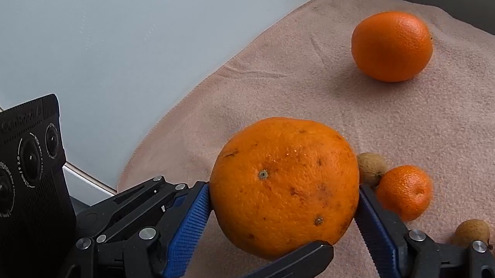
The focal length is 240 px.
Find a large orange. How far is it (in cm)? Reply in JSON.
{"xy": [285, 178], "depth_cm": 8.9}
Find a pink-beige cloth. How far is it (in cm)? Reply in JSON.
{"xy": [431, 119], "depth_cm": 16.5}
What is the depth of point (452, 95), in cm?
16.6
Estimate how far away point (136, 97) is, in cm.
24.4
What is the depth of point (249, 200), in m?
0.089
